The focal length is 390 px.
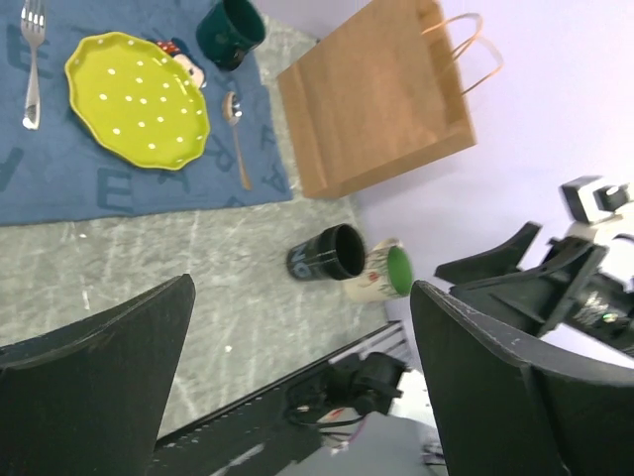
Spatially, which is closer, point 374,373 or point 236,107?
point 374,373

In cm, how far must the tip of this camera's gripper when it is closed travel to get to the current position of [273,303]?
50.7

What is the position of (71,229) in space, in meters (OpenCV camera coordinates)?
(-0.282, -0.013, 0.445)

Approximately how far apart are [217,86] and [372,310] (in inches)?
21.38

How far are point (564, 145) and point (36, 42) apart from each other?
797mm

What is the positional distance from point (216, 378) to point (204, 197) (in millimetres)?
263

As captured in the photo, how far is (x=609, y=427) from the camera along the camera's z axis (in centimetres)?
5.2

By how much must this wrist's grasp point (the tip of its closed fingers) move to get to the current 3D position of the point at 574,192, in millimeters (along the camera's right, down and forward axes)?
(243, -61, 204)

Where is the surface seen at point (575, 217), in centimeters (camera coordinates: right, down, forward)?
(24.6, -2.2, 36.4)

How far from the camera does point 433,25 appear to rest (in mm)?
634

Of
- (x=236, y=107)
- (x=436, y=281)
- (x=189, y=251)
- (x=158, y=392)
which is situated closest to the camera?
(x=158, y=392)

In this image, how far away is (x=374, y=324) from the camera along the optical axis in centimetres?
84.4

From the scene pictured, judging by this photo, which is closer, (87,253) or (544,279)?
(544,279)

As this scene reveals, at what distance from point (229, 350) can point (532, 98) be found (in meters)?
0.674

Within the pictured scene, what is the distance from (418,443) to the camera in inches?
33.73

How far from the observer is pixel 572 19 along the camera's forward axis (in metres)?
0.642

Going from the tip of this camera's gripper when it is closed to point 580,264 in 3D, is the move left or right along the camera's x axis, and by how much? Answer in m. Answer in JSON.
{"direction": "right", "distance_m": 0.231}

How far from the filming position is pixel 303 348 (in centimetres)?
67.2

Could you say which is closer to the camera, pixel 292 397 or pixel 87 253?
pixel 87 253

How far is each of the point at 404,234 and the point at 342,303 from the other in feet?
0.755

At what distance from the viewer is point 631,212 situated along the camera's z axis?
1.120ft

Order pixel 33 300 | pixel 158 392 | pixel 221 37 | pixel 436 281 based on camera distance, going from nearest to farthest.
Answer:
pixel 158 392 < pixel 33 300 < pixel 221 37 < pixel 436 281

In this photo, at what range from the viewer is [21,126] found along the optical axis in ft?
1.395

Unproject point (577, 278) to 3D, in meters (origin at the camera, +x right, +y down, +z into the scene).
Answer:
(0.220, 0.032, 0.323)

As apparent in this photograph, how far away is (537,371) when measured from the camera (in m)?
0.067

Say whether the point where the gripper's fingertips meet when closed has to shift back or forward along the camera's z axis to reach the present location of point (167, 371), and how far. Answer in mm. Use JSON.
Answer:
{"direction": "back", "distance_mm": 24}

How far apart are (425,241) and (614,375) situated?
2.671ft
